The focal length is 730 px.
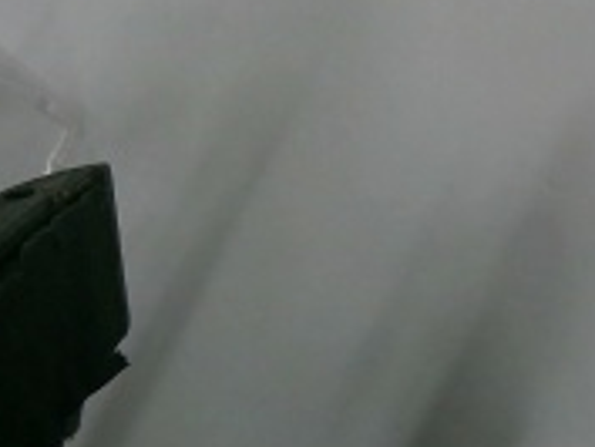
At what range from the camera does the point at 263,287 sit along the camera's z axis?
0.168m

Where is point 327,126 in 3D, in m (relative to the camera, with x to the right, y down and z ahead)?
(0.008, -0.023, 0.172)

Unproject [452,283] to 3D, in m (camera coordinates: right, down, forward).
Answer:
(0.035, 0.014, 0.165)

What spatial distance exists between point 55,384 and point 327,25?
0.119 meters

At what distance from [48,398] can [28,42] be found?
0.124m

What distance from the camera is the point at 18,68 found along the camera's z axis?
180 millimetres

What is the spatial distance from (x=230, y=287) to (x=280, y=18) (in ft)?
0.213

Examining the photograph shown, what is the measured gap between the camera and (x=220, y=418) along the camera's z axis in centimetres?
16.6

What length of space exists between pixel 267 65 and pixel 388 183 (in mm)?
40

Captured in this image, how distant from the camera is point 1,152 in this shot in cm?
17.8

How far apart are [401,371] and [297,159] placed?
0.054 meters

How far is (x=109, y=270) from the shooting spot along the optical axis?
89mm

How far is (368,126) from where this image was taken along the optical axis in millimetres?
171

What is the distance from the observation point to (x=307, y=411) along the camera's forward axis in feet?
0.538

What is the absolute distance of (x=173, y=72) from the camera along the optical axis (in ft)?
0.580

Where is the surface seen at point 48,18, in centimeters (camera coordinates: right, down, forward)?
(-5.8, -4.9, 18.2)

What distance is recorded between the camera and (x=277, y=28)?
176 millimetres

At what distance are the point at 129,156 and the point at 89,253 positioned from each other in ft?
0.305
